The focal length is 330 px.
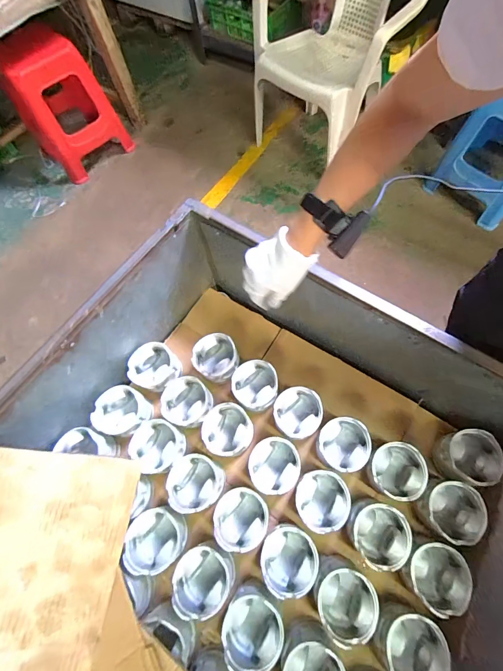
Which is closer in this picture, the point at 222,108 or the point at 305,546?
the point at 305,546

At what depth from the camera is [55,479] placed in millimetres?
534

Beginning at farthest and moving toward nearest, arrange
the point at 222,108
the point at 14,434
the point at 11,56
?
the point at 222,108, the point at 11,56, the point at 14,434

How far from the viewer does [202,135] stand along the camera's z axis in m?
1.621

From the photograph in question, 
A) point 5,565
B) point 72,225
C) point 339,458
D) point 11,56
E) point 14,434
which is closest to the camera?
point 5,565

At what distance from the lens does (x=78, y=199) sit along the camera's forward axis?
1431mm

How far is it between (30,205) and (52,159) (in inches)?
10.45

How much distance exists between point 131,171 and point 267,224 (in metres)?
0.704

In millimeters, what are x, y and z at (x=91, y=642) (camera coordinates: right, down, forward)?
(-226, 431, 530)

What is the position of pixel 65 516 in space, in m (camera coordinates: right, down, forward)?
(-0.275, 0.265, 0.538)

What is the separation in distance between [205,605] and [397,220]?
1.383 metres

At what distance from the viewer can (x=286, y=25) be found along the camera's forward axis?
4.657ft

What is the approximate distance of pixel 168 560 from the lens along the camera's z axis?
22.98 inches

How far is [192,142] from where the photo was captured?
63.59 inches

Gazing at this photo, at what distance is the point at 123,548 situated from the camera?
580mm

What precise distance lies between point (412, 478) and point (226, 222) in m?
0.559

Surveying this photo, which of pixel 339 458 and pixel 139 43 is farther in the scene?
pixel 139 43

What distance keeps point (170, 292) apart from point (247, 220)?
793mm

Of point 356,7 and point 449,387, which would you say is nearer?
point 449,387

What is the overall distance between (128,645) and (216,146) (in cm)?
183.3

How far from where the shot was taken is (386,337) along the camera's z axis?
22.11 inches

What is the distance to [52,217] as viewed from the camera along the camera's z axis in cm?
142.0

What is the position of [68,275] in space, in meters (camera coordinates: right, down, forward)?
(-0.783, -0.271, 1.440)
